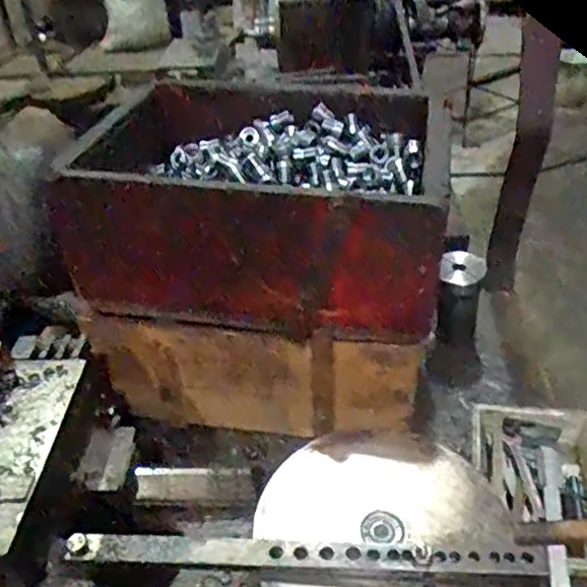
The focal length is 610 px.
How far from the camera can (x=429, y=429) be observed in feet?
2.312

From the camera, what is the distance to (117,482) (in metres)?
0.507

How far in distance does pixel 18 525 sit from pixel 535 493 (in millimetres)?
471

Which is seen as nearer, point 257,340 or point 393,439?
point 393,439

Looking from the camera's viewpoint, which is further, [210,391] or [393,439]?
[210,391]

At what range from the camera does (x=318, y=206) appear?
51.5cm

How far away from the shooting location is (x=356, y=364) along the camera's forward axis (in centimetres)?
60.2

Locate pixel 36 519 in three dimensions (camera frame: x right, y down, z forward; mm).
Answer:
(-184, 162, 435)

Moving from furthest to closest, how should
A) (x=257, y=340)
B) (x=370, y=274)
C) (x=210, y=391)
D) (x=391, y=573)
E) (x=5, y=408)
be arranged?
(x=210, y=391), (x=257, y=340), (x=370, y=274), (x=5, y=408), (x=391, y=573)

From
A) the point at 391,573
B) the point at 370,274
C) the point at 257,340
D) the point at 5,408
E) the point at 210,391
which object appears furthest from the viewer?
the point at 210,391

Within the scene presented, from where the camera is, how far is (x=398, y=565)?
0.416 m

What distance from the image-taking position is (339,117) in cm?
66.5

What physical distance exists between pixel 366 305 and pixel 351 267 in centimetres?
4.0

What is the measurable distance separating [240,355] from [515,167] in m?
0.469

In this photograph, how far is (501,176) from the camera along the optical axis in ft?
2.709

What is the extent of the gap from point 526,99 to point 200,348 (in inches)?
20.97

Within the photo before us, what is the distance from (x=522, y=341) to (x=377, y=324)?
0.999 meters

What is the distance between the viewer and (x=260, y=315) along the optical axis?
578 millimetres

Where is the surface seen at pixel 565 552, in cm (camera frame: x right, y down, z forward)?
(23.1, 22.1, 51.7)

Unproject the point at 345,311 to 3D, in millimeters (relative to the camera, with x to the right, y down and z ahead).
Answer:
(49, 17, 568)

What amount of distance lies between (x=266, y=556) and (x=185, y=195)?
0.952 ft

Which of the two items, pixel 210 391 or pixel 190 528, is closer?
pixel 190 528

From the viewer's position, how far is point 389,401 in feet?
2.033
